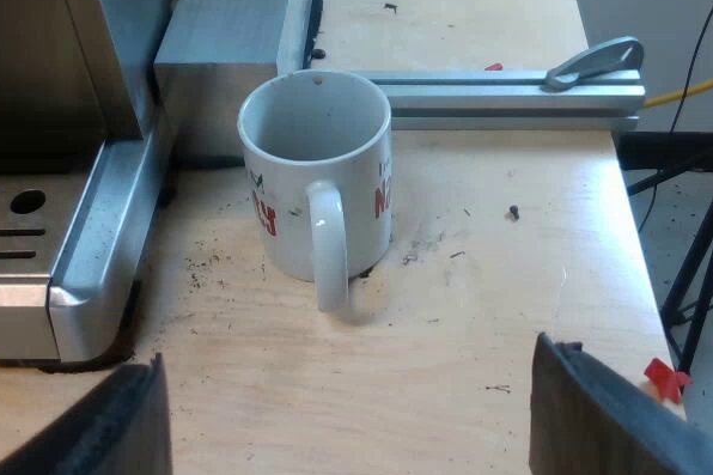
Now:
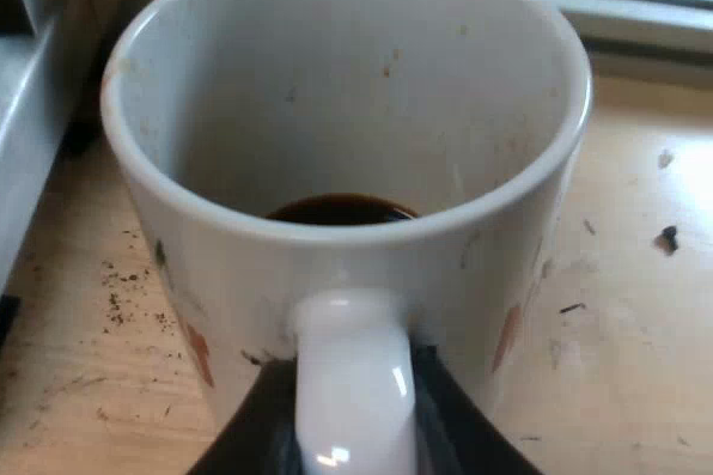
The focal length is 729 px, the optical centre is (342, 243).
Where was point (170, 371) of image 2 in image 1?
[229, 308]
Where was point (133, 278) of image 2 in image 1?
[203, 264]
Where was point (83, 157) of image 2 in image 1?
[167, 207]
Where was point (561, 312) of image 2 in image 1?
[451, 257]
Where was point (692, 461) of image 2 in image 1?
[523, 322]
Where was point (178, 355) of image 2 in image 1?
[233, 300]
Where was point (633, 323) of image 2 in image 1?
[491, 259]
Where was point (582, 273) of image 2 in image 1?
[461, 236]
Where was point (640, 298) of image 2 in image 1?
[496, 246]
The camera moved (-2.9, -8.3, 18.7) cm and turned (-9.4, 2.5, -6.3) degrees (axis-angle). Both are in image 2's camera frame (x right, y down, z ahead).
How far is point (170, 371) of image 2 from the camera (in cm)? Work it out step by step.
In image 1: (229, 308)
Lens distortion: small
Corrected for the turn = (229, 308) rotated by (9.4, -2.5, 6.3) degrees = (196, 174)
Parallax in y = 174 − 371 = -197 px
Pixels from centre = 174 − 243 = -69 px
Depth = (focal length × move down − pixels from centre × move ahead) ÷ parallax = (729 × (-8.3) − (-69) × 18.7) ÷ (-197) = (-6050.7 − (-1290.3)) ÷ (-197) = -4760.4 ÷ (-197) = 24.2 cm
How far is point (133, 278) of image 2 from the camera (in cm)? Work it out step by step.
In image 1: (203, 264)
Lens distortion: small
Corrected for the turn = (203, 264) rotated by (9.4, -2.5, 6.3) degrees = (173, 126)
Parallax in y = 126 − 278 = -152 px
Pixels from centre = 126 − 243 = -117 px
Depth = (focal length × move down − pixels from centre × move ahead) ÷ parallax = (729 × (-8.3) − (-117) × 18.7) ÷ (-152) = (-6050.7 − (-2187.9)) ÷ (-152) = -3862.8 ÷ (-152) = 25.4 cm
